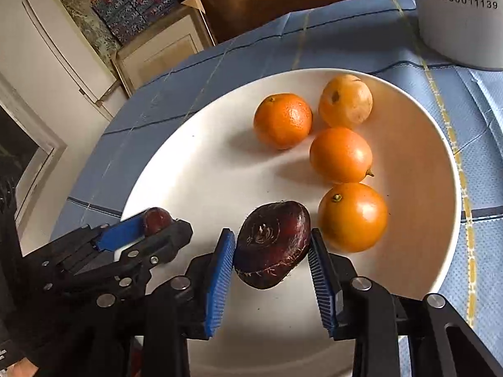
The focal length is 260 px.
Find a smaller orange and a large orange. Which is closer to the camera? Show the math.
Smaller orange: at (339, 153), depth ≈ 14.5 cm
Large orange: at (282, 118), depth ≈ 18.2 cm
Depths: 14.5 < 18.2
Answer: smaller orange
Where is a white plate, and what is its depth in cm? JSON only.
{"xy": [211, 174], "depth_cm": 23.2}
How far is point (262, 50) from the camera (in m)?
0.371
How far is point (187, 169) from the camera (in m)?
0.242
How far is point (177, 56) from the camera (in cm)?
105.3
